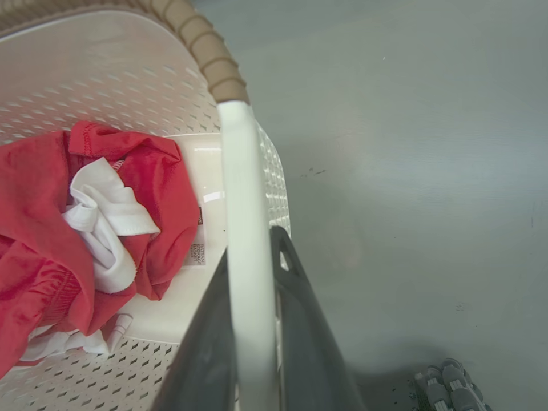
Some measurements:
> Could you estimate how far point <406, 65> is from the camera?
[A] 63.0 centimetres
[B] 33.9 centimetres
B
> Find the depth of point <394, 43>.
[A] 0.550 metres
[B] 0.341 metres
B
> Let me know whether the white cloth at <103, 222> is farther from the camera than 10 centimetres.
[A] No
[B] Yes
B
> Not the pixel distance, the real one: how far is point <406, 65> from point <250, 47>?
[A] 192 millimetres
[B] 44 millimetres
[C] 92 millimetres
A
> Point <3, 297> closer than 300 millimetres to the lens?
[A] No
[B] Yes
B
